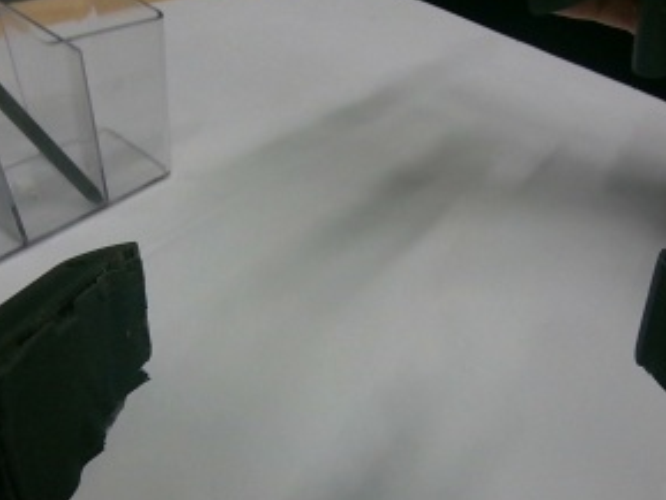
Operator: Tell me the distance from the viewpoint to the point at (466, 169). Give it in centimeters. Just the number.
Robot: 33.0
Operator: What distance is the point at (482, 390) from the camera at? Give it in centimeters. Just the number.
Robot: 21.1
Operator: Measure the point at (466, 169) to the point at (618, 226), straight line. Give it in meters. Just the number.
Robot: 0.103
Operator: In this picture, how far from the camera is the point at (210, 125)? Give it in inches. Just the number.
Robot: 12.5
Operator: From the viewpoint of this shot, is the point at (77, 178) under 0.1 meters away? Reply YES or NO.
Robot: NO
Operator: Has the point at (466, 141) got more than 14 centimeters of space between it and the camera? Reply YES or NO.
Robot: YES
